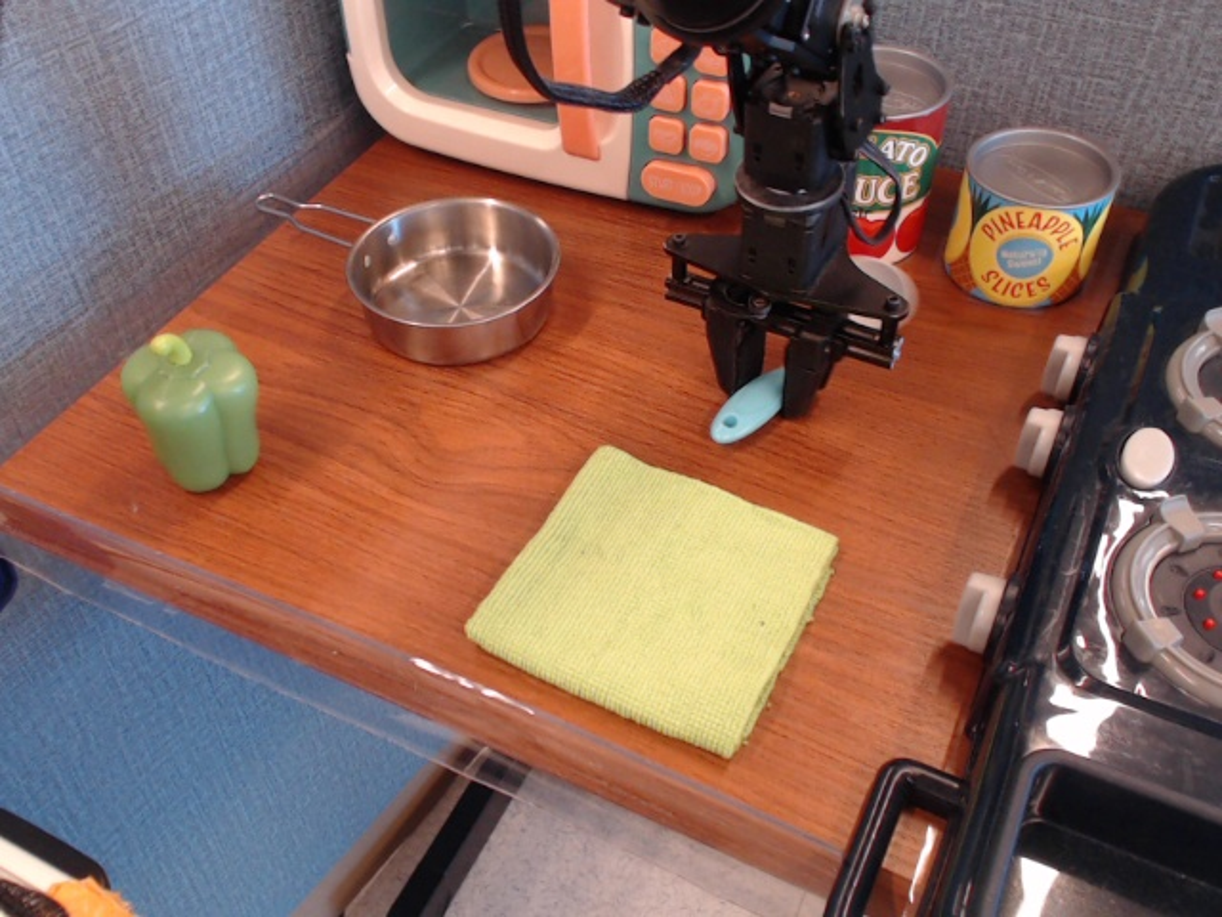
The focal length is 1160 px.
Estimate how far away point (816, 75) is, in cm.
36.4
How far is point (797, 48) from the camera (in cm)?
35.6
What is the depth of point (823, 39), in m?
0.360
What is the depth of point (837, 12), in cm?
36.2
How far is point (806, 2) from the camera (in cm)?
35.4
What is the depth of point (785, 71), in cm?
35.1
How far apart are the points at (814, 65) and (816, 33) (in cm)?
1.0
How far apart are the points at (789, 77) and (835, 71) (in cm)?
2.9
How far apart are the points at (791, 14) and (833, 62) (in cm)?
6.3
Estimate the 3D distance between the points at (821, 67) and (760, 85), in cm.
2.6
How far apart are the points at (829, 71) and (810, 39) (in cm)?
2.1
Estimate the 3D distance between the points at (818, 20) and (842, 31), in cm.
2.1
